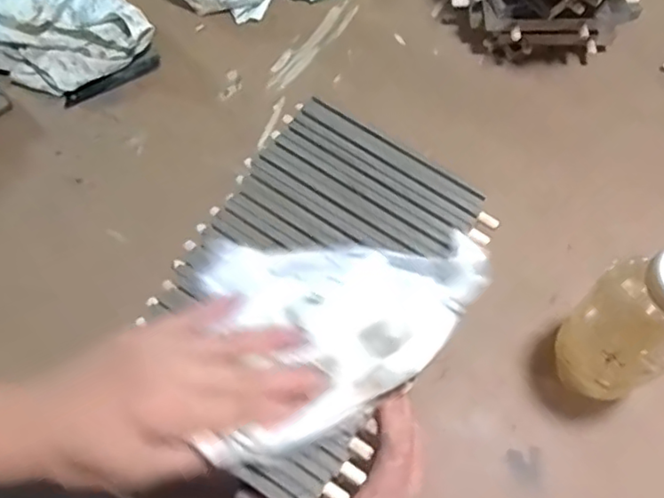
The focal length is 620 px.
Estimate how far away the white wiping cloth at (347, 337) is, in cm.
39.1
